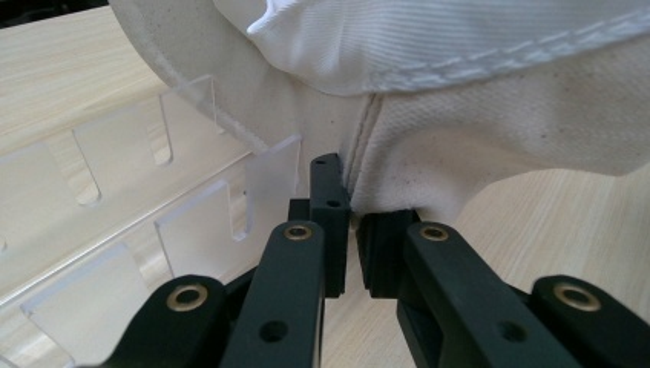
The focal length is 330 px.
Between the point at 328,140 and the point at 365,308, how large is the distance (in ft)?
0.311

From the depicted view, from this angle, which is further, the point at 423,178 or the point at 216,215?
the point at 216,215

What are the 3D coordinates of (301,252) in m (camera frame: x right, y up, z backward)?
(-0.005, -0.014, -0.070)

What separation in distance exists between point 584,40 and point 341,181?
63 millimetres

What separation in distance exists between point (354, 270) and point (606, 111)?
0.450 feet

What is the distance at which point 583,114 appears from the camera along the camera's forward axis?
0.229 ft

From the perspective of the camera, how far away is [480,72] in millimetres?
69

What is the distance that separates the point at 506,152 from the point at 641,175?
0.259 metres

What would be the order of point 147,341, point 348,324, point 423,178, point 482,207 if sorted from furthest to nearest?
point 482,207 > point 348,324 > point 423,178 > point 147,341

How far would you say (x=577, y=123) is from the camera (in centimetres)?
7.2

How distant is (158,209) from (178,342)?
0.157m

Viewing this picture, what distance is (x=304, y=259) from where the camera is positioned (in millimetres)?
67

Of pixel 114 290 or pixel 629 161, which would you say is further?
pixel 114 290

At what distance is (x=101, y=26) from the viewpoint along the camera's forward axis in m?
0.323

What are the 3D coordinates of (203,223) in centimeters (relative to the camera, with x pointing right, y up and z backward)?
(-4.6, -1.5, -12.7)

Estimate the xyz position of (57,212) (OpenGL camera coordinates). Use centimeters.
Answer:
(-12.2, -1.3, -15.1)

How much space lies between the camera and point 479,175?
97 mm

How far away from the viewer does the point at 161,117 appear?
16.7 centimetres

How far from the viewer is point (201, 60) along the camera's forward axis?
16.0 cm

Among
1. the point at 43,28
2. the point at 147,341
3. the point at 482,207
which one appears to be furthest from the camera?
the point at 43,28

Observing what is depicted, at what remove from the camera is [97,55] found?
290mm

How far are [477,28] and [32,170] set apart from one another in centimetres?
16.6

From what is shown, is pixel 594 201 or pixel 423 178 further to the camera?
pixel 594 201
